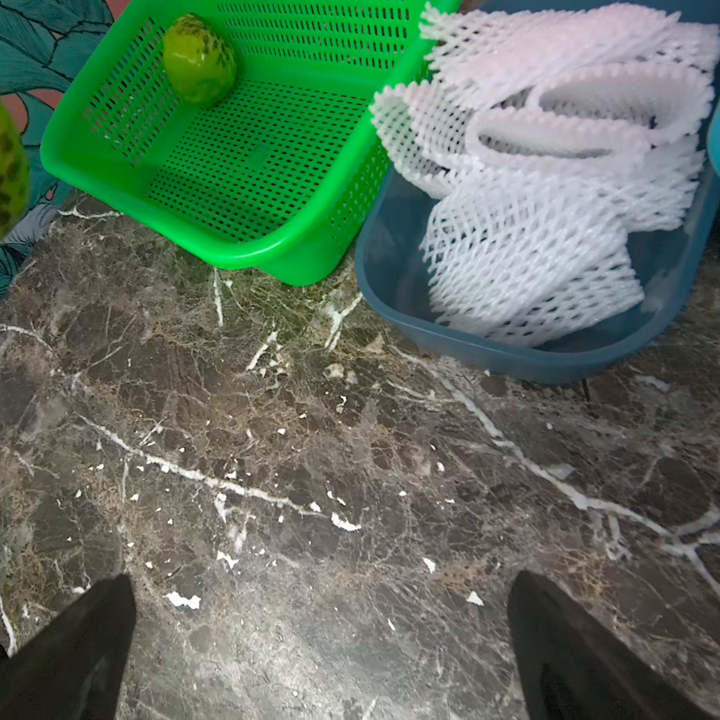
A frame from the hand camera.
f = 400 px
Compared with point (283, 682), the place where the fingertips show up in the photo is higher.
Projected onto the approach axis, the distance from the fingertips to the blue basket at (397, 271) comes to 0.219 m.
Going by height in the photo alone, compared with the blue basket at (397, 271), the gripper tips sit lower.
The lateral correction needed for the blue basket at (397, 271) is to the right.
